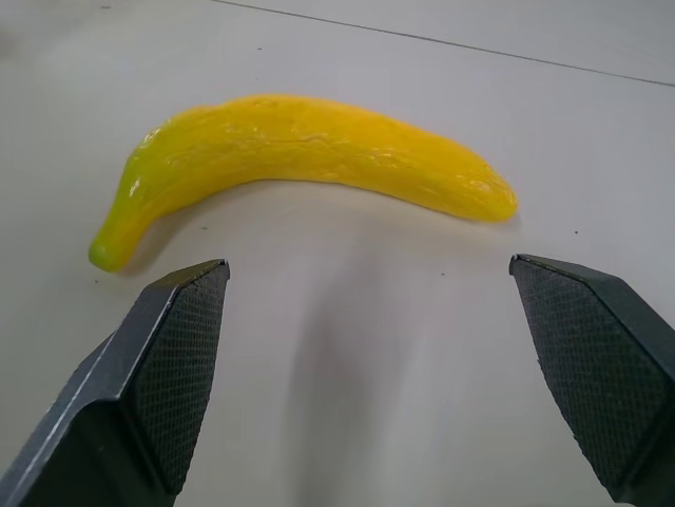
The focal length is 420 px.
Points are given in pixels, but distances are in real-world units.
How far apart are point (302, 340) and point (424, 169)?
7.8cm

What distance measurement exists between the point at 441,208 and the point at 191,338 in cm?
12.1

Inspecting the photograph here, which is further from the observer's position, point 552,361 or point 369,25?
point 369,25

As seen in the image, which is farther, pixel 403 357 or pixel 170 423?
pixel 403 357

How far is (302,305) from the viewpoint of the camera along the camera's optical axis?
0.14 metres

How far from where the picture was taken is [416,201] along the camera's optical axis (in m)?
0.17

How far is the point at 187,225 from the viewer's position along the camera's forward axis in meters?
0.16

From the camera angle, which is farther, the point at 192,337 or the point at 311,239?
the point at 311,239

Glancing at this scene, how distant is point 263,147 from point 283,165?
0.01 meters

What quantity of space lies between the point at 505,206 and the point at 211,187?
0.371 feet

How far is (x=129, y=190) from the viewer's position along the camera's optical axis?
0.14 meters

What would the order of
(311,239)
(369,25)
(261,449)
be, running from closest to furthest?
1. (261,449)
2. (311,239)
3. (369,25)

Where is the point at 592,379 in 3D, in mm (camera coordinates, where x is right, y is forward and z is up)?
(44, 69, -21)

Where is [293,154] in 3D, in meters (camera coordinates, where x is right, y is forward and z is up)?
(-0.015, 0.160, 0.038)

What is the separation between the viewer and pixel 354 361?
0.13m

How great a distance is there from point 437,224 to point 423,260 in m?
0.02

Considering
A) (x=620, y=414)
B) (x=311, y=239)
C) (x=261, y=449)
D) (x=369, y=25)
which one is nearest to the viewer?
(x=620, y=414)

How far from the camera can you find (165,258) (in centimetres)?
15.3

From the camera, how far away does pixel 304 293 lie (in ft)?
0.48

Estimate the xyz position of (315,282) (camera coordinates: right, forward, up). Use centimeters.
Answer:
(-0.6, 15.1, -1.1)

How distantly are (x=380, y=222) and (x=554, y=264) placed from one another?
9.1cm

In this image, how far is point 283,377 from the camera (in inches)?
5.02

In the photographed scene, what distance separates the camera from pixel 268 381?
12.6cm
